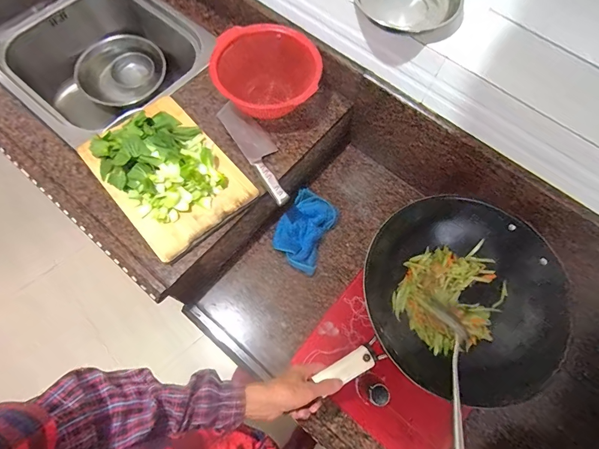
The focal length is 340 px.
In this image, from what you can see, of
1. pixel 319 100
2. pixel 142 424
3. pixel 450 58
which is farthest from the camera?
pixel 319 100

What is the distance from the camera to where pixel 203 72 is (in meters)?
0.755

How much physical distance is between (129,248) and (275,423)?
2.616 ft

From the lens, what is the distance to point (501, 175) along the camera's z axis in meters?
0.630

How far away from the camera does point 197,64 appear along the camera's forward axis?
2.497ft

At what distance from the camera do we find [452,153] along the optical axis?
663 mm

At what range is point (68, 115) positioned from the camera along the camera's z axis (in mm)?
950

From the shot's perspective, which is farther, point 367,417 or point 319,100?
point 319,100

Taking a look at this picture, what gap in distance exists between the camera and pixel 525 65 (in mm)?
593

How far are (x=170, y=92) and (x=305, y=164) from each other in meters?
0.341

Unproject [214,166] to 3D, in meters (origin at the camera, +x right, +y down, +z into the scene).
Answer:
(-0.165, -0.113, 0.650)

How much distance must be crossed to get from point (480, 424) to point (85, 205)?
2.845 feet

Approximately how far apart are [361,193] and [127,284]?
5.213ft

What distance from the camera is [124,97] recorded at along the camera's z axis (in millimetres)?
920

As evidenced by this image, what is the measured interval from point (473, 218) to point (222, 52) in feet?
1.950

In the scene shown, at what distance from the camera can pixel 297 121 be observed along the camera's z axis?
2.379 ft

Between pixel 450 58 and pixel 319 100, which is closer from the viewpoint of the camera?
pixel 450 58

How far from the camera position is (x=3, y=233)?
1643mm

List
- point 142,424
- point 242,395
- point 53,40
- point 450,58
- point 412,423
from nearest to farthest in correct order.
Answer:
point 142,424 → point 242,395 → point 450,58 → point 412,423 → point 53,40

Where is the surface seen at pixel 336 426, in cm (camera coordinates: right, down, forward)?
(6.9, 38.1, 63.3)

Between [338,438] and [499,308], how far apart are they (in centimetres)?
38.8

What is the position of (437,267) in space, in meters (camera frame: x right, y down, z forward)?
(0.269, 0.084, 0.657)

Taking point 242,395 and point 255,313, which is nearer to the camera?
point 242,395
